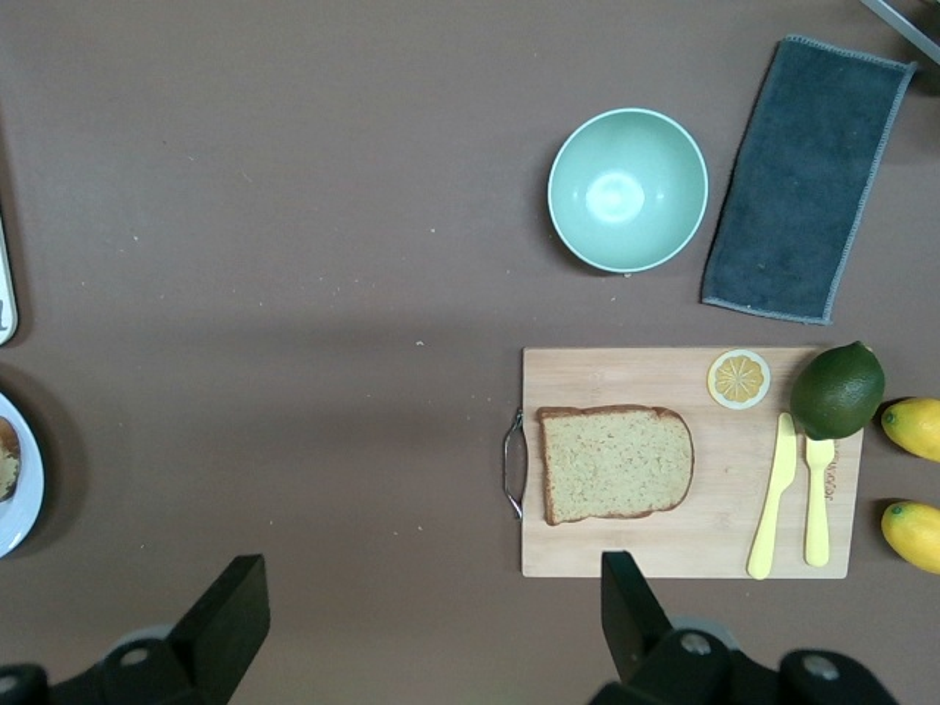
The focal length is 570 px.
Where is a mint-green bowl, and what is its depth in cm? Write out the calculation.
Position in the image: (627, 182)
Edges: (627, 109), (627, 270)
Apparent size = 270 − 109 = 161 px
Real size ≈ 13.5 cm
Depth = focal length × real size ÷ apparent size = 570 × 13.5 ÷ 161 = 47.8 cm
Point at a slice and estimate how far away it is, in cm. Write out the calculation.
Position in the image: (619, 461)
Edges: (545, 466), (692, 453)
Apparent size = √((692 − 545)² + (466 − 453)²) = 148 px
Real size ≈ 13.9 cm
Depth = focal length × real size ÷ apparent size = 570 × 13.9 ÷ 148 = 53.5 cm
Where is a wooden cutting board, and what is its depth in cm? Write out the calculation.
Position in the image: (699, 539)
Edges: (528, 460), (770, 462)
Apparent size = √((770 − 528)² + (462 − 460)²) = 242 px
Real size ≈ 23.7 cm
Depth = focal length × real size ÷ apparent size = 570 × 23.7 ÷ 242 = 55.8 cm
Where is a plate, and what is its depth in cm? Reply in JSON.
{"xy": [31, 466], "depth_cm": 55.1}
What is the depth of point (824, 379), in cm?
48.7
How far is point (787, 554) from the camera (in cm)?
56.7
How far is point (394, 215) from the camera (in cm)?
53.1
